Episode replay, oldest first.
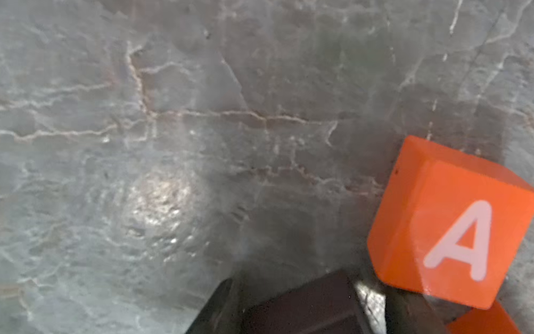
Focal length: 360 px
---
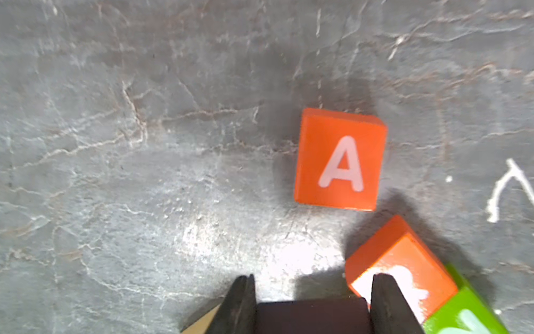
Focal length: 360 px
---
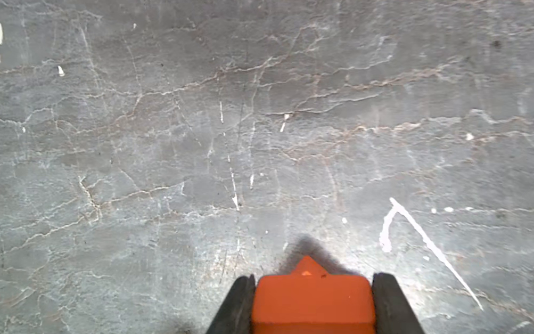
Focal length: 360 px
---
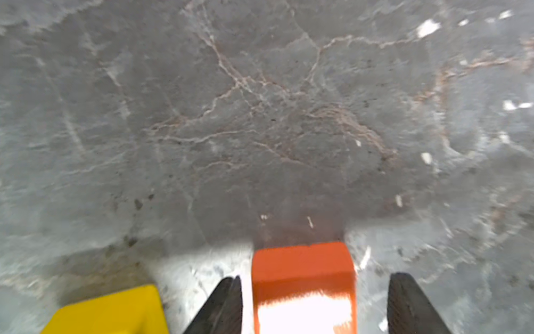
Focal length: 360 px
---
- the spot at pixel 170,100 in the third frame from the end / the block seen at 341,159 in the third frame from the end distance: 2.7 inches.
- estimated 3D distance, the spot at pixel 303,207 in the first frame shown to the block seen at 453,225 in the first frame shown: 1.4 inches.
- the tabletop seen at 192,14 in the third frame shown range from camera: 6.4 inches.
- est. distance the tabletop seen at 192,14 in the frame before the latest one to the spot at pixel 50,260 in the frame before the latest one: 5.3 inches.
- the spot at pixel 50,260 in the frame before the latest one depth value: 8.0 inches.
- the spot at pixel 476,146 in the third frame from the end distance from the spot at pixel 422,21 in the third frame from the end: 2.0 inches.
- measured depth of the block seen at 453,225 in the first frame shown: 3.0 inches.
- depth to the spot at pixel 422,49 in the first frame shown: 3.0 inches.
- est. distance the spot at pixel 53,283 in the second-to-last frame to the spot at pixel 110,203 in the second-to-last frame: 1.9 inches.
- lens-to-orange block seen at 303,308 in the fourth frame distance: 4.2 inches.
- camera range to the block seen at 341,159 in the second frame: 4.8 inches.
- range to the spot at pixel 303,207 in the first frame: 3.7 inches.
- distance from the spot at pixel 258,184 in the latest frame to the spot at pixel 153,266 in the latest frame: 1.5 inches.
